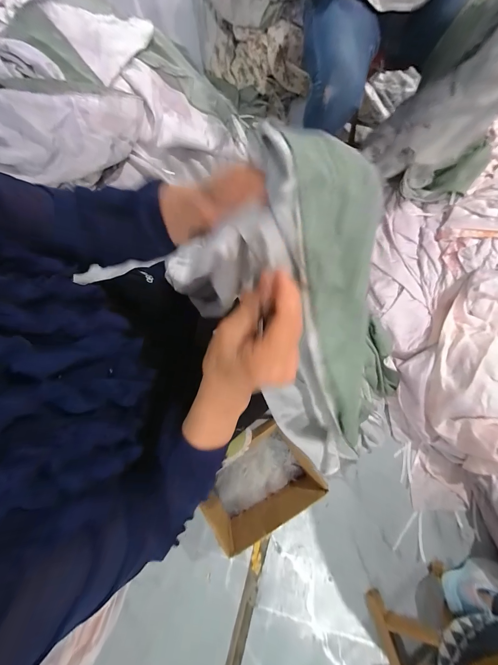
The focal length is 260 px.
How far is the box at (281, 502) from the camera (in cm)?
73.8
